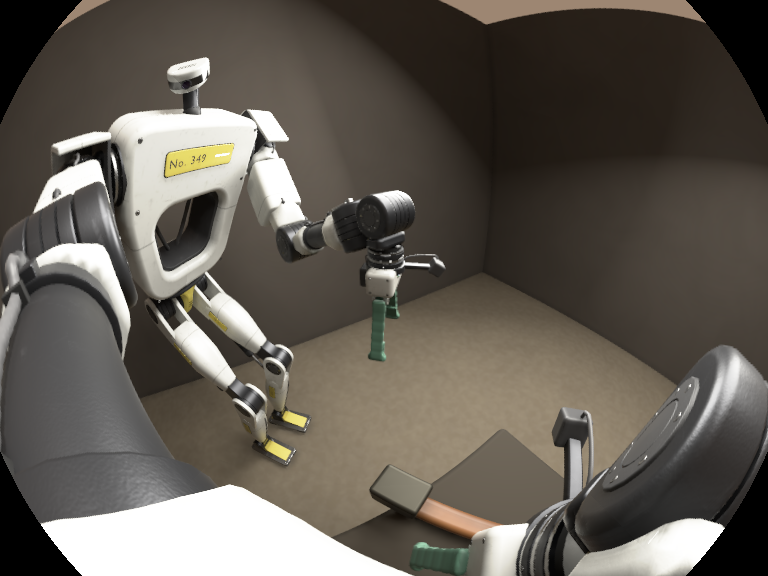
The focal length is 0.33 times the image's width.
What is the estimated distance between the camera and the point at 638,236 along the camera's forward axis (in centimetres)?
106.4

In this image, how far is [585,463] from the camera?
0.735m

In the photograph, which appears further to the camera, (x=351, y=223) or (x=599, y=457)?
(x=599, y=457)

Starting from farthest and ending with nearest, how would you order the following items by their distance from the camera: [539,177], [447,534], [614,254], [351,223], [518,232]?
1. [518,232]
2. [539,177]
3. [614,254]
4. [351,223]
5. [447,534]

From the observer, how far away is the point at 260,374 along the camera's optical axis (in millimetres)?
1422

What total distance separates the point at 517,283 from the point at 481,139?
136.6 centimetres

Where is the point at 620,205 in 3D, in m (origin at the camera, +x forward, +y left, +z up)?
(1.125, -1.639, 0.572)

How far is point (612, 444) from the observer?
757 mm

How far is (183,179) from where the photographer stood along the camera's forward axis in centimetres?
40.3

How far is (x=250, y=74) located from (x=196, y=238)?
95.1cm

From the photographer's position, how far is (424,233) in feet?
6.187

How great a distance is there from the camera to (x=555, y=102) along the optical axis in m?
1.220

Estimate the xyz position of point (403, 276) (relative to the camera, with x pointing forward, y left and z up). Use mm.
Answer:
(1951, -152, 89)

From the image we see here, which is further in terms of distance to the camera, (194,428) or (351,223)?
(194,428)

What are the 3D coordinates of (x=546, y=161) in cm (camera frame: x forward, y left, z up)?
(152.3, -128.5, 100.0)

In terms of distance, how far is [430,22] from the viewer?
108.0 cm

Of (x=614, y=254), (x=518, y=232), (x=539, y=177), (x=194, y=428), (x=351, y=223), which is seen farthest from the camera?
(x=518, y=232)

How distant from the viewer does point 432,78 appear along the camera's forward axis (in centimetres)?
133.1

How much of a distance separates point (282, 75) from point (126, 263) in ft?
4.658

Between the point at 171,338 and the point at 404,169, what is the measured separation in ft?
5.214

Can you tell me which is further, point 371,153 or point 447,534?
point 371,153

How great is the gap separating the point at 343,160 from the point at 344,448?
1537mm

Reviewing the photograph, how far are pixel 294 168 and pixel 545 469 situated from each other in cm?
152.1
